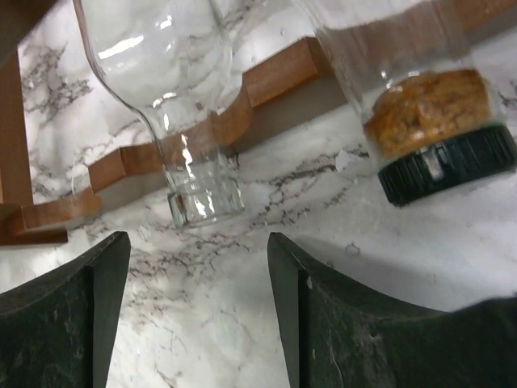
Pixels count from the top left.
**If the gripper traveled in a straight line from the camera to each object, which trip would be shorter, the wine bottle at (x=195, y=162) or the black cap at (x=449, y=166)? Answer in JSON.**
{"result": "the black cap"}

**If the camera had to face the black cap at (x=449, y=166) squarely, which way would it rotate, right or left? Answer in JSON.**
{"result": "right"}

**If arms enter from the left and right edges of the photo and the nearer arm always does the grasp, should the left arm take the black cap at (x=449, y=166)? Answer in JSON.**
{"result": "no"}

